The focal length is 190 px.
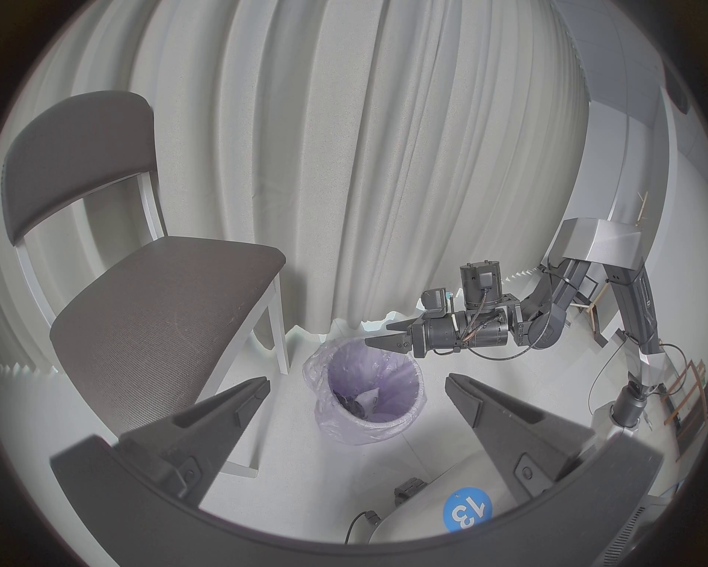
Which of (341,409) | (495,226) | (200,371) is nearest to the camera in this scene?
(200,371)

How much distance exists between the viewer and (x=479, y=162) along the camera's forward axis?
627 millimetres

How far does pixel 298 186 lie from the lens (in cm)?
46.5

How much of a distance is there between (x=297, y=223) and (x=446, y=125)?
57.3cm

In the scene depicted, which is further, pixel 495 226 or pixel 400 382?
pixel 495 226

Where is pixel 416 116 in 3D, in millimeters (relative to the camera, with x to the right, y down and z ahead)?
(166, -439, 395)

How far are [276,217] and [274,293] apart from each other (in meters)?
0.197

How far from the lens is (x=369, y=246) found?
0.602 metres

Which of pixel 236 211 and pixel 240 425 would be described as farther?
pixel 236 211

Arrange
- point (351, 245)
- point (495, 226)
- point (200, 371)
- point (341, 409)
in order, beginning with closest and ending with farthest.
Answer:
point (200, 371) → point (341, 409) → point (351, 245) → point (495, 226)

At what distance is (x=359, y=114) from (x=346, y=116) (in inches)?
1.26

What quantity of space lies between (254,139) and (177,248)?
27.5 cm

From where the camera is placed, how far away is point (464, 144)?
0.501 metres

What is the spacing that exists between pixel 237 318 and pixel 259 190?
0.287m

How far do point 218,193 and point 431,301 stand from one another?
54.4 centimetres

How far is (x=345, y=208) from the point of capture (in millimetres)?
478

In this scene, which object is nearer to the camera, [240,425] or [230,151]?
[240,425]

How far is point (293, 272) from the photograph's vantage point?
0.601 metres

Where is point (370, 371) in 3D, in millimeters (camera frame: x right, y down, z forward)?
(46, 253, 524)

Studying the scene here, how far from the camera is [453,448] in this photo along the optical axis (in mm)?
445

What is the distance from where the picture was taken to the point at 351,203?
559 millimetres

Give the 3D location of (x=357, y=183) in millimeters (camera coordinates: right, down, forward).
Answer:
(10, -293, 525)

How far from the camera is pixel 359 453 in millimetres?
424
